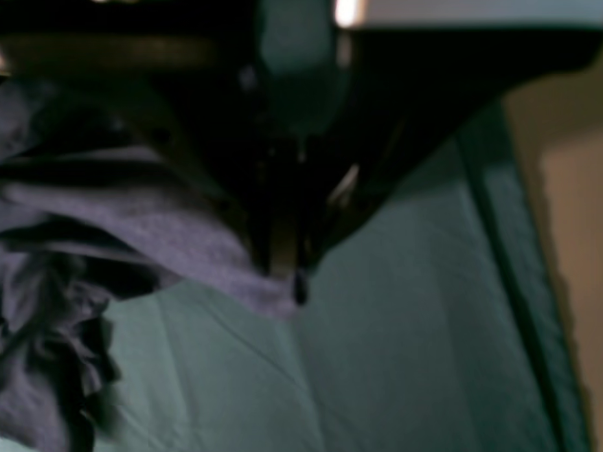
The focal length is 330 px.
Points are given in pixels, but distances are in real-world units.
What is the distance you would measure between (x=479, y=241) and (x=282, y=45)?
0.180 meters

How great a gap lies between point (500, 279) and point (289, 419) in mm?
198

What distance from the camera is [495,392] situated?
0.220m

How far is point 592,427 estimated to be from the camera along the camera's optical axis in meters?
0.202

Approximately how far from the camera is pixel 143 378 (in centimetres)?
35.2

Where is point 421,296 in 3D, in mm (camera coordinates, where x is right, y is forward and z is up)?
(82, 230, -48)

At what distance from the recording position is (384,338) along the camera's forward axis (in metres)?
0.245

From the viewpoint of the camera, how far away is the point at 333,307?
0.258m

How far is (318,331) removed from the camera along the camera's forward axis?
266mm

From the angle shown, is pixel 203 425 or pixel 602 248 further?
pixel 203 425

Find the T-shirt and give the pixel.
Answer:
(138, 217)

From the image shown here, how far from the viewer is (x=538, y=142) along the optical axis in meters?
0.195

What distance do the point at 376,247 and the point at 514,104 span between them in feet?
0.375

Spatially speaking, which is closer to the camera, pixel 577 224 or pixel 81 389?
pixel 577 224

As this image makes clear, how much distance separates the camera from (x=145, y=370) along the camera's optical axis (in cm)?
35.0

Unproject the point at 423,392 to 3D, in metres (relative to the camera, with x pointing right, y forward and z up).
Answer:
(0.083, 0.238, -0.114)

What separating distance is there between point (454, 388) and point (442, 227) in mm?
106
